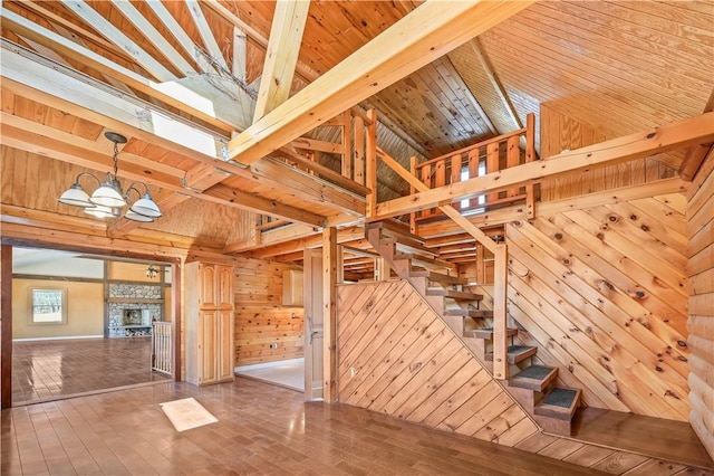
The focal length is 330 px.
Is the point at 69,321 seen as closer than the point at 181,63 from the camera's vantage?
No

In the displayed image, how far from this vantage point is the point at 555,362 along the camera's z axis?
3488 millimetres

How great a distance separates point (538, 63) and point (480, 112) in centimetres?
281

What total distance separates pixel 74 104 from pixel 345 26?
274cm

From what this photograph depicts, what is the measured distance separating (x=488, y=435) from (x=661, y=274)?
2150mm

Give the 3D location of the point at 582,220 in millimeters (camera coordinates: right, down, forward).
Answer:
(2352, -180, 3422)

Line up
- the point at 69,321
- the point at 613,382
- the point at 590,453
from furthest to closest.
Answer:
the point at 69,321
the point at 613,382
the point at 590,453

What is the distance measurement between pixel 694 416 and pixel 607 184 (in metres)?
2.09

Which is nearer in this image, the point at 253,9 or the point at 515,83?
the point at 253,9

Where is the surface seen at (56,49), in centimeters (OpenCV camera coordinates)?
(-192, -120, 210)

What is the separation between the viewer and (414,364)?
3.66m

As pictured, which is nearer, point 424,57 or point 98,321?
point 424,57

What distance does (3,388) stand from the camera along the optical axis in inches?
164

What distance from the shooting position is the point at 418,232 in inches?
194

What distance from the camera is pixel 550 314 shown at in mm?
3551

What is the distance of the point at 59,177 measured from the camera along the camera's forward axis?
4355 mm

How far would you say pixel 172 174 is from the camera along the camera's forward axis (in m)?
3.03

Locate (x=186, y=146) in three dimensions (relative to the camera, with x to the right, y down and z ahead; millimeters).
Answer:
(-1201, -642, 2320)

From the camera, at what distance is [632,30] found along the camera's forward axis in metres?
2.04

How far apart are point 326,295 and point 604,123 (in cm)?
370

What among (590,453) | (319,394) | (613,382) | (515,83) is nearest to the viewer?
(590,453)

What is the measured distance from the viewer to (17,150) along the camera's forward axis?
3.86 metres

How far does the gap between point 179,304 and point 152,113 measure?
461 cm
